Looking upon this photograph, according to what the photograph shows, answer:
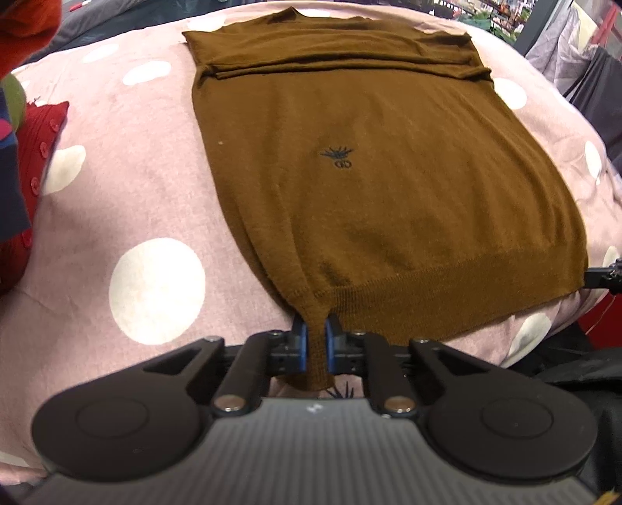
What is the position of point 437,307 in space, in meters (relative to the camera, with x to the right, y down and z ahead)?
(0.079, 0.037, 0.171)

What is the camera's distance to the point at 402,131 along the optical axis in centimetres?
24.5

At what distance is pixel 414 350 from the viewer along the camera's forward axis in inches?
3.43

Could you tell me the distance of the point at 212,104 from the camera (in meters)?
0.245

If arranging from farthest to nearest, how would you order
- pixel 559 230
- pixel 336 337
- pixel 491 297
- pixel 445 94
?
pixel 445 94 → pixel 559 230 → pixel 491 297 → pixel 336 337

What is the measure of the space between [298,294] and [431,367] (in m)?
0.093

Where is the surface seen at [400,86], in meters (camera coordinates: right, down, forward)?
(0.104, -0.196, 0.294)

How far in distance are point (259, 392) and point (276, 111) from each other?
23.8 cm

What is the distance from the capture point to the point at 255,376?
0.234ft

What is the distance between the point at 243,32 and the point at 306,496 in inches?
19.17

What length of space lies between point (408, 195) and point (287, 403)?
0.596ft

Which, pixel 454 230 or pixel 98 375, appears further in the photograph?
pixel 454 230

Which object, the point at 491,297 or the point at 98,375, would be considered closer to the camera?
the point at 98,375

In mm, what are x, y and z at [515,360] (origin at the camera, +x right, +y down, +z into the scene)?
(170, 93, 186)

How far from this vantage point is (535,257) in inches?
7.60

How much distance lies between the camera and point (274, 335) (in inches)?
4.03

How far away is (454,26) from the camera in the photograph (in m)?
0.401

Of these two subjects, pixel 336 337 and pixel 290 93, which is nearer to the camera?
pixel 336 337

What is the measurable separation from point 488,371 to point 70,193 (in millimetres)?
297

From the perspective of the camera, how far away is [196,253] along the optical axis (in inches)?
6.89

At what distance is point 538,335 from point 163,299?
294mm

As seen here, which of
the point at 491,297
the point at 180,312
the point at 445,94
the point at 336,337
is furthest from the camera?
the point at 445,94

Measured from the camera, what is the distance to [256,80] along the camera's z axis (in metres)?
0.270
